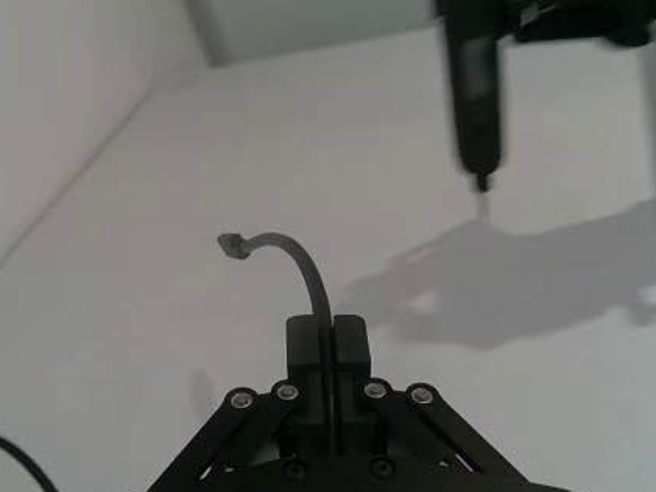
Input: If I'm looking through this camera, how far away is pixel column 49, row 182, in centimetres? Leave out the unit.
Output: 65.8
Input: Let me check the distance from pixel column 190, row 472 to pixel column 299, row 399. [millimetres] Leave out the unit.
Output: 32
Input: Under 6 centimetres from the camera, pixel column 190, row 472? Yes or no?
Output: No
